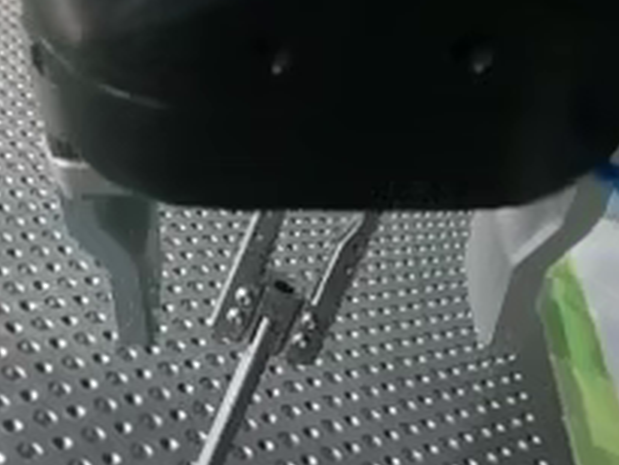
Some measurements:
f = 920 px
Q1. Does the point at [194, 297] appear deeper in the image than the point at [252, 339]?
A1. yes

Q2. For this image, determine the depth of the point at pixel [282, 303]. Report lengths in meters.
A2. 0.253 m

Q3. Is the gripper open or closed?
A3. It's open.

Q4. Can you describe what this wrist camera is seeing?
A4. A black gripper body fills the top of the view, with a grey finger reaching down on each side. Between the fingers is a metal object with two flat arms, screws and a thin rod, over a metal surface covered in rows of small round marks. Something green and whitish, with a bit of blue, shows at the right edge.

Q5. Camera-to-point at [40, 267] range? Report lengths in meters.
A5. 0.445 m

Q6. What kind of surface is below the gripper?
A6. It's a grey, metallic-looking surface with a regular pattern of small round holes or bumps.

Q7. Need the farther of the point at [194, 433] and the point at [614, 451] from the camera.
A7. the point at [614, 451]

